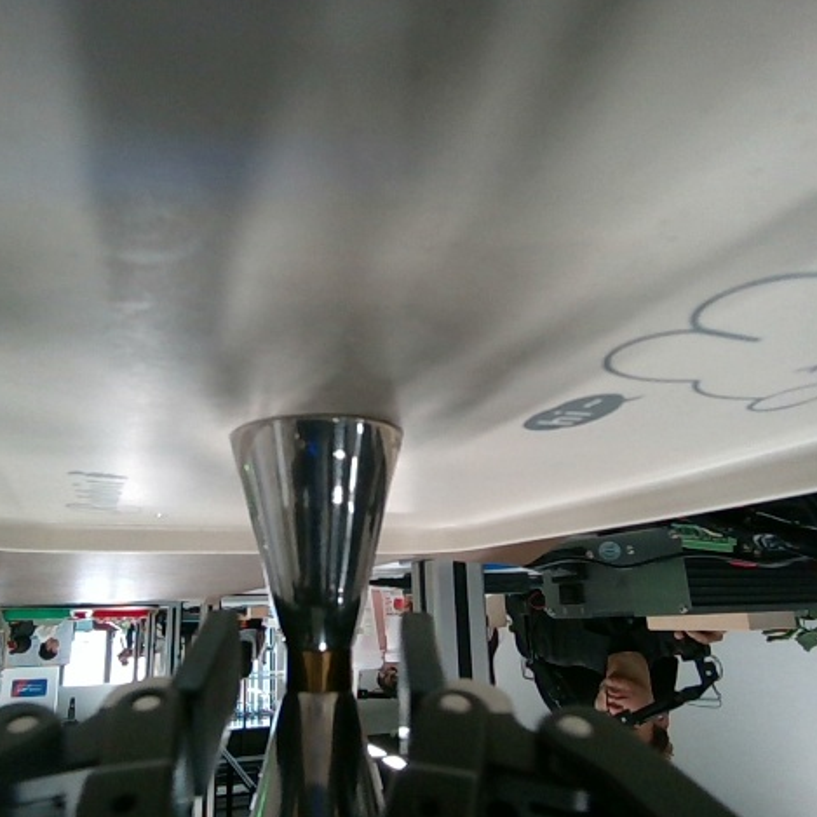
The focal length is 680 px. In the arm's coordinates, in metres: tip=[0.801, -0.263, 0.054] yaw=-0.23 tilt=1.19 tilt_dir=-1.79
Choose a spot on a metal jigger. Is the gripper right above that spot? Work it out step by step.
Metal jigger: pixel (316, 472)
Going straight down, the gripper lands at: (311, 460)
Gap right in the image ≈ 0.004 m
Gap up in the image ≈ 0.040 m
Image right, in the arm's axes = (cos(yaw), sin(yaw)) = (cos(-0.23), sin(-0.23)) = (0.974, -0.228)
Image up, in the arm's axes = (-sin(yaw), cos(yaw)) = (0.228, 0.974)
Move = gap right * image right + gap up * image up = 0.004 * (0.974, -0.228) + 0.040 * (0.228, 0.974) = (0.013, 0.038) m
Target = tip + move = (0.801, -0.263) + (0.013, 0.038) = (0.814, -0.225) m
Length of the move = sqrt(0.013^2 + 0.038^2) = 0.040 m
Lined up (within 0.02 m)? 0.040 >= 0.02, so no
